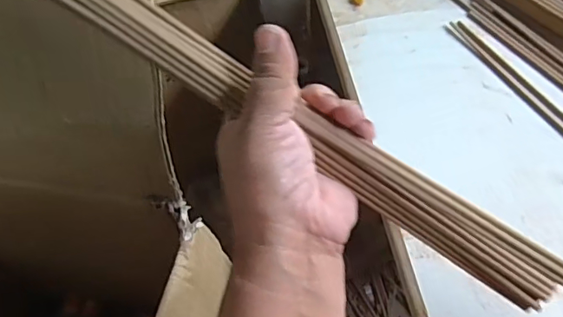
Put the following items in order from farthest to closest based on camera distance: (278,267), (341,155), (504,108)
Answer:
(504,108), (341,155), (278,267)

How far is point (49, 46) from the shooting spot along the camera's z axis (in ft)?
1.190

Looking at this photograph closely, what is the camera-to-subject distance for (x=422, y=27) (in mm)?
484

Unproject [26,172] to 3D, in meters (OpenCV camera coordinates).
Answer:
(-0.203, 0.011, 0.434)

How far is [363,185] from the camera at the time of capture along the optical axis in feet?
0.883

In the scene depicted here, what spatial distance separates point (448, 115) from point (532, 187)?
0.088m

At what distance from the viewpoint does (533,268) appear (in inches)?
9.97

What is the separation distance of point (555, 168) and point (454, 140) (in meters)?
0.079

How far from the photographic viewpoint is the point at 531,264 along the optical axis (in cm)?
25.3

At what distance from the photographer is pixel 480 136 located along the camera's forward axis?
1.371ft

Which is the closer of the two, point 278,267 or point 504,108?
point 278,267

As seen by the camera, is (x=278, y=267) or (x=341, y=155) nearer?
(x=278, y=267)

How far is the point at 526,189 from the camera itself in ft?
1.277

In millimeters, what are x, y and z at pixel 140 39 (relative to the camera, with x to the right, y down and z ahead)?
(-72, -62, 279)

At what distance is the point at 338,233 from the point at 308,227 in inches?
0.74

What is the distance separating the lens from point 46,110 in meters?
0.389

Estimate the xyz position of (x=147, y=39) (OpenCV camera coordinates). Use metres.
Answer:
(-0.069, -0.062, 0.279)

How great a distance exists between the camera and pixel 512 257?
0.257m

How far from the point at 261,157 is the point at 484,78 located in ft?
0.919

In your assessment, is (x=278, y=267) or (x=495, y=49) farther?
(x=495, y=49)

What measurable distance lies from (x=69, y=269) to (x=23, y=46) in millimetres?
418

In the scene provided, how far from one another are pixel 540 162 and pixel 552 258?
17.6 centimetres

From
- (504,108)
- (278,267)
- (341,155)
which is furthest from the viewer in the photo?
(504,108)
